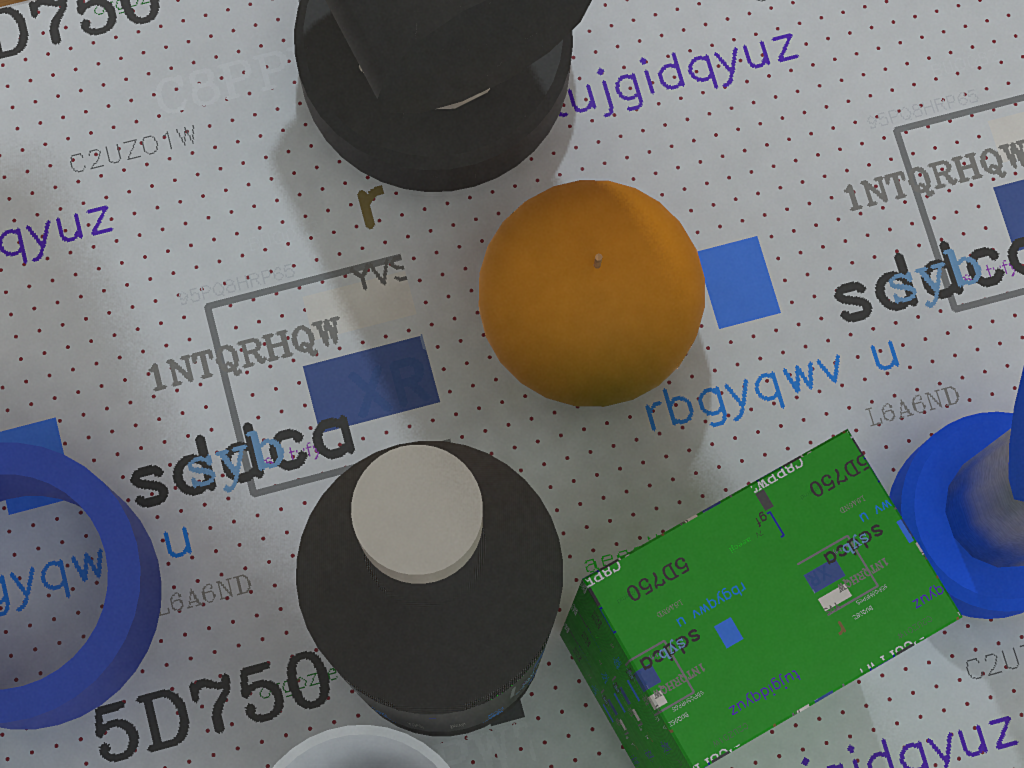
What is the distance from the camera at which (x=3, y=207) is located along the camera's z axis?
2.575 ft

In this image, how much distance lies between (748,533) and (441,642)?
0.345 feet

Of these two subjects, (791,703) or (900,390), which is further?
(900,390)

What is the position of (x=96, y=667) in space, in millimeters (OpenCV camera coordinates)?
(-145, 99, 699)

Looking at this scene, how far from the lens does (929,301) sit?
0.782m

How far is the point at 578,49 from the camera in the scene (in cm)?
80.2

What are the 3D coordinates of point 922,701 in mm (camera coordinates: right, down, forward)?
(153, 118, 749)

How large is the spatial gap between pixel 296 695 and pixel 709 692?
0.723ft

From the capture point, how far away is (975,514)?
27.23 inches

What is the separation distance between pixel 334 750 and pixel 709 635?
146 millimetres

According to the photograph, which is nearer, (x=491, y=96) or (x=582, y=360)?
(x=582, y=360)

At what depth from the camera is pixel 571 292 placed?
0.702 m

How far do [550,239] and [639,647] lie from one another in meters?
0.184

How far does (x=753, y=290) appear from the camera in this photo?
0.782 m

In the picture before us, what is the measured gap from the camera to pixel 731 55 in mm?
803

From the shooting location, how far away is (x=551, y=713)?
0.746m

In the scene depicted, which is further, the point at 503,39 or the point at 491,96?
the point at 491,96
